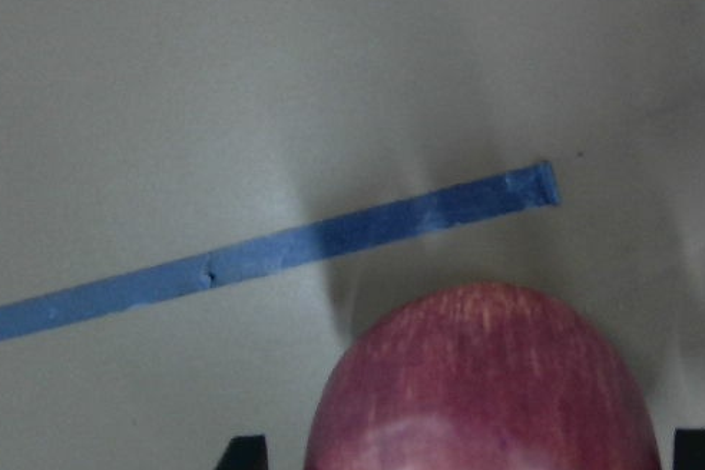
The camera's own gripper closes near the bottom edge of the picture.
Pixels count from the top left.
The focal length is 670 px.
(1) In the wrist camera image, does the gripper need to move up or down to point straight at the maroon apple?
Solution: Up
